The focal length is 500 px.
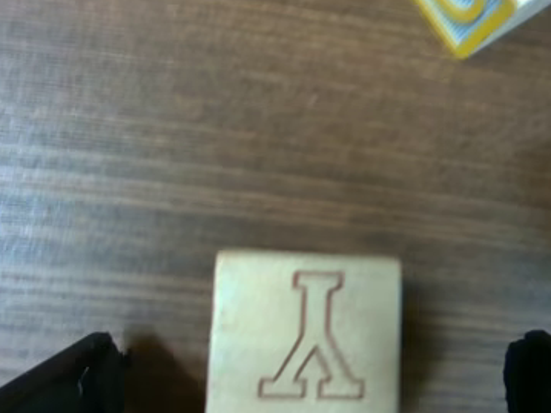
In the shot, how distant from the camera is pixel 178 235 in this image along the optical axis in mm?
113

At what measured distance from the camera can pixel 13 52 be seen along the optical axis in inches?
4.58

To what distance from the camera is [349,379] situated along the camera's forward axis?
0.081 metres

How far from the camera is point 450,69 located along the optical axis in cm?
12.0

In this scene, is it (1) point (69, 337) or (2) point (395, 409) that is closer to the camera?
(2) point (395, 409)

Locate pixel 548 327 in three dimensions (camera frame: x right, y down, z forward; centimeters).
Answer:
(6.5, 2.9, 11.4)

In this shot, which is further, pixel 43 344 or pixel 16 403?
pixel 43 344

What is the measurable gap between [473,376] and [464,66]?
0.075 metres

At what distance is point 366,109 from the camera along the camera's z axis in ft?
0.388

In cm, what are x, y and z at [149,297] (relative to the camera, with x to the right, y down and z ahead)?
(-2.7, 1.9, 11.1)

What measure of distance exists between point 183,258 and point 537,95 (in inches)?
3.78

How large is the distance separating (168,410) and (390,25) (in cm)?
10.3

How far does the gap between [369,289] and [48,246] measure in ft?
0.233

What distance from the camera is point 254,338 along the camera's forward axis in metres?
0.081

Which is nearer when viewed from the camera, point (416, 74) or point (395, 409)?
point (395, 409)

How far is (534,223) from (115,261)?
9.8cm

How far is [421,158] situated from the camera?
11.7cm

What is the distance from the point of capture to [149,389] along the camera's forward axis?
110 mm

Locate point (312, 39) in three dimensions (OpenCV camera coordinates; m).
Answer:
(0.009, -0.041, 0.120)

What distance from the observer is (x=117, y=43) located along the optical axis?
117mm

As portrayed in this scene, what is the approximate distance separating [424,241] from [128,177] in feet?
0.227
